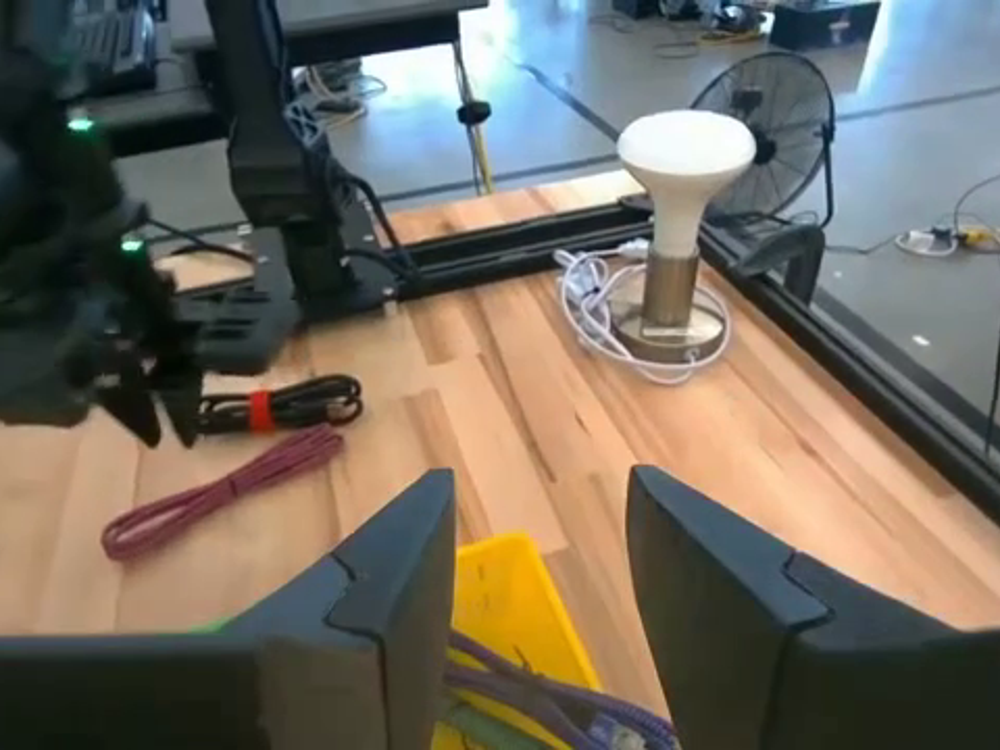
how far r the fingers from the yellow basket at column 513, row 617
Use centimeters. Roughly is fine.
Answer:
28 centimeters
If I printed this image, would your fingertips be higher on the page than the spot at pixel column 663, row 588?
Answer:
yes
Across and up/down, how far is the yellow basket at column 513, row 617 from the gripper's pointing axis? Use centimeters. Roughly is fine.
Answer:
1 centimeter right, then 19 centimeters down
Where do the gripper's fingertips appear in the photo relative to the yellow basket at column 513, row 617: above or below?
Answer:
above
